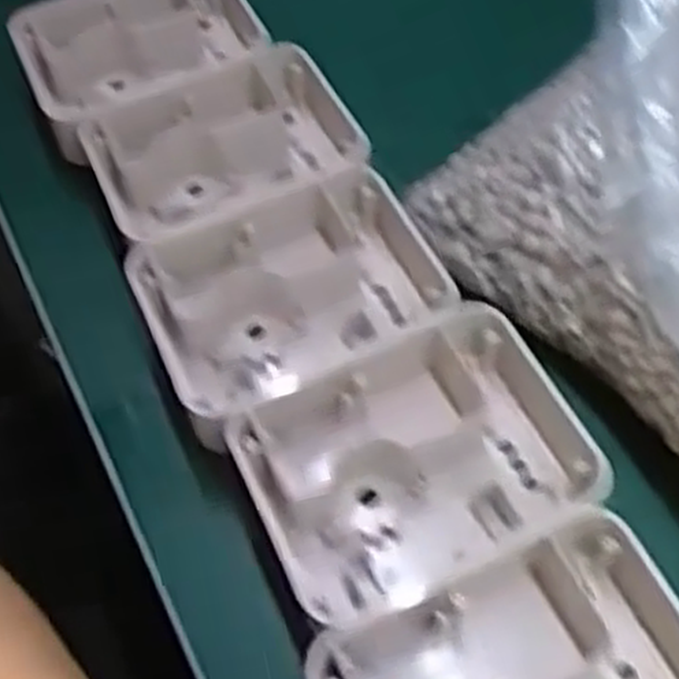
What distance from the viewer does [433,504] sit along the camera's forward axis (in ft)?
1.37

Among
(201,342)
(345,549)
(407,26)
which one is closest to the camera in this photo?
(345,549)

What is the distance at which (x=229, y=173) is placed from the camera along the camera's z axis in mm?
517

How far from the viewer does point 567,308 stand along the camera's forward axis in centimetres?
42.6

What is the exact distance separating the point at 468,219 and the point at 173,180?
0.507 feet

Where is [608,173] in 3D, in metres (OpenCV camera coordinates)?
(0.109, -0.068, 0.401)

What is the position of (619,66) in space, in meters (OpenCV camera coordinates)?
(0.114, -0.111, 0.397)

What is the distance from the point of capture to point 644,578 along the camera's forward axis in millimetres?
390

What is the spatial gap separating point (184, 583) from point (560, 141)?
258mm

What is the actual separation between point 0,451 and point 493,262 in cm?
36.8

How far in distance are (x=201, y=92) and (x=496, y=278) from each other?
0.18 m

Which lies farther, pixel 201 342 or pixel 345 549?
pixel 201 342

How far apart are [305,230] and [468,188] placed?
3.30 inches

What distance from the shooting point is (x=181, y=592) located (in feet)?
1.51

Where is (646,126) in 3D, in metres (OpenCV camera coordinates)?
(0.119, -0.082, 0.379)

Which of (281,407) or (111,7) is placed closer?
(281,407)

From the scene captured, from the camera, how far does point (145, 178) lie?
1.632 ft

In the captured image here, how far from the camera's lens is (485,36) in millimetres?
929

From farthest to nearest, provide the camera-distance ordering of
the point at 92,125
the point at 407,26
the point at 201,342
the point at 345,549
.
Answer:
the point at 407,26 > the point at 92,125 > the point at 201,342 > the point at 345,549

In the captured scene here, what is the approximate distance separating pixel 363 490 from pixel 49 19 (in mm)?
316

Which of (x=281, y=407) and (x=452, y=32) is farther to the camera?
(x=452, y=32)

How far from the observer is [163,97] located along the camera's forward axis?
0.51m

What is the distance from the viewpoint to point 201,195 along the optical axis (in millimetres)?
520
